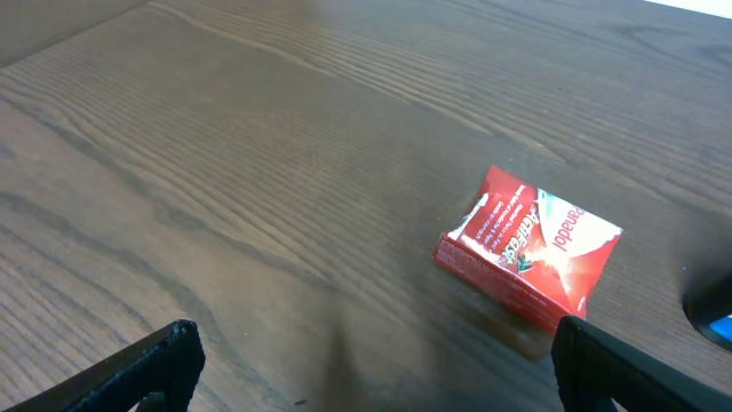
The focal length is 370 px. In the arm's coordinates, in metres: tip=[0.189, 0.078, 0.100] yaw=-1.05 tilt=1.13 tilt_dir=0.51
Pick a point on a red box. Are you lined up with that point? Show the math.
Red box: pixel (527, 247)
Going straight down, the gripper lands: below the image
Error right in the image ~ 0.090 m
Error up in the image ~ 0.076 m
Image right, in the arm's axes = (cos(yaw), sin(yaw)) = (cos(-1.05), sin(-1.05)) = (0.498, -0.867)
Image up, in the arm's axes = (-sin(yaw), cos(yaw)) = (0.867, 0.498)
Move = error right * image right + error up * image up = 0.090 * (0.498, -0.867) + 0.076 * (0.867, 0.498) = (0.111, -0.040) m
New position = tip + move = (0.189, 0.078) + (0.111, -0.040) = (0.300, 0.038) m
Length of the move = sqrt(0.111**2 + (-0.040)**2) = 0.118 m
Lined up (within 0.02 m)? 0.118 >= 0.02, so no
